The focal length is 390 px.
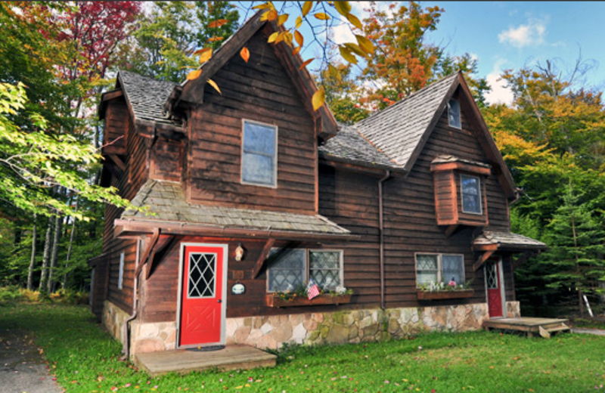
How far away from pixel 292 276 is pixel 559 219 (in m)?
13.6

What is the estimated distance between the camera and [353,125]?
18594 mm

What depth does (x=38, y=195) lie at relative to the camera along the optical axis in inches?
266

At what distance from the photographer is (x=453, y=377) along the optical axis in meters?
7.77

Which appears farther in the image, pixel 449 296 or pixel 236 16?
pixel 236 16

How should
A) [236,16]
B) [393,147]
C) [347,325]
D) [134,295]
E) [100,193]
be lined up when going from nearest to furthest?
[100,193] < [134,295] < [347,325] < [393,147] < [236,16]

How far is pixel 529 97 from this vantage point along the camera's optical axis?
88.9ft

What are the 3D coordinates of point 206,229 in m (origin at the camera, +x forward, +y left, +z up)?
(8.09, 1.98, -0.67)

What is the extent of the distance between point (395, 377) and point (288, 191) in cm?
505

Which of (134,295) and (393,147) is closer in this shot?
(134,295)

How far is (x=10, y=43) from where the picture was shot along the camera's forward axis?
11.6 meters

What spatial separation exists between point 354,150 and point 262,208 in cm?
463

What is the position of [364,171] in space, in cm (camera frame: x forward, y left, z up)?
(1216, -190, 78)

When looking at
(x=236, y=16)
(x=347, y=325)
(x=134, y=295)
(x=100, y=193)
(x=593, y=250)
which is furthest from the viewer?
(x=236, y=16)

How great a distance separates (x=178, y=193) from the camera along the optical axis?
9242 mm

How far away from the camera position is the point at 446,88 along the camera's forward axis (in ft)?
48.2

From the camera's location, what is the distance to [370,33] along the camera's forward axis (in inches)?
997

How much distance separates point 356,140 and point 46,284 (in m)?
20.5

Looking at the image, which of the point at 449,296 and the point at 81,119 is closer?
the point at 449,296

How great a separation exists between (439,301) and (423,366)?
16.8 feet

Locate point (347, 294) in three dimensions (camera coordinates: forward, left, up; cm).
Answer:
(1097, -125, -272)

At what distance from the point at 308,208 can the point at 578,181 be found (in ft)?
58.9

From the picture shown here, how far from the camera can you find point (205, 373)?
748cm
